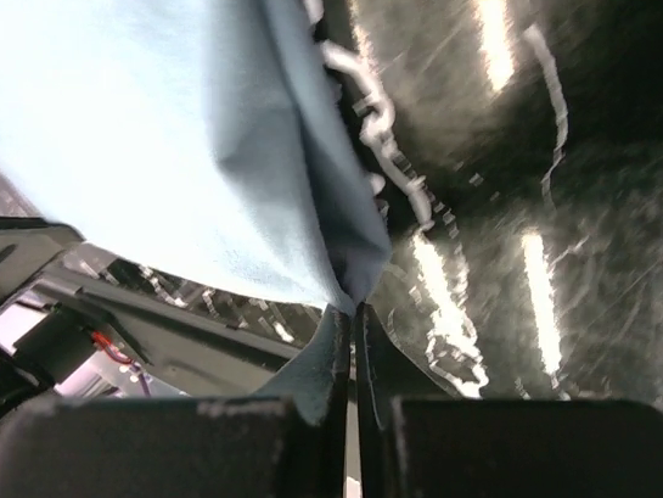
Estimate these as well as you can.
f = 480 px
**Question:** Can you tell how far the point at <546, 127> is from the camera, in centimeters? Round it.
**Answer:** 10 centimeters

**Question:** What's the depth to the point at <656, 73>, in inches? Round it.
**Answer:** 3 inches

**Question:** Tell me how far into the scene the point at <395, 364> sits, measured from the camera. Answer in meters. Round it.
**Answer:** 0.09 meters

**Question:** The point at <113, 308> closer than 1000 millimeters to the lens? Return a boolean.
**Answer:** true

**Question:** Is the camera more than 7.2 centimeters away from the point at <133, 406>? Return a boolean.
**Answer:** false

